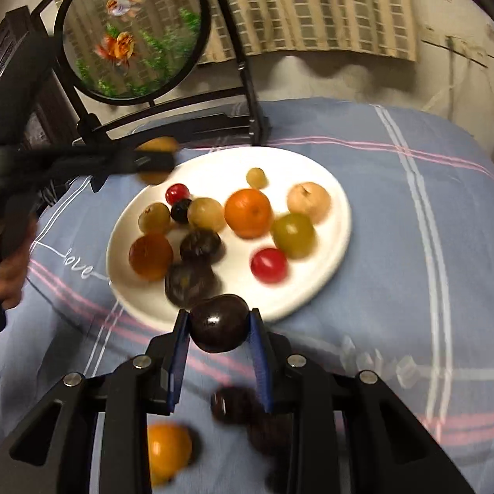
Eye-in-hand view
Suppose a depth sensor read the orange fruit at pixel (248, 214) as exactly as far away as the dark purple fruit at pixel (220, 320), and the reading for the dark purple fruit at pixel (220, 320) was accurate. Was the reading for the orange fruit at pixel (248, 214) too high or too low?
Options: too low | too high
too low
If a tape measure were stretched from the dark purple fruit at pixel (220, 320) to the tan round fruit at pixel (309, 198), which way would it unroll in the image, left or right?
Options: right | left
right
To keep a tool well away from the dark purple fruit at pixel (220, 320), on which side of the tan round fruit at pixel (309, 198) should it wait, left or right in the image?
Options: right | left
right
With view-space z negative in front of the camera, would the dark purple fruit at pixel (220, 320) or the orange fruit at pixel (248, 214) have a z of greater magnitude? Answer the orange fruit at pixel (248, 214) or the dark purple fruit at pixel (220, 320).
Options: the dark purple fruit | the orange fruit
the orange fruit
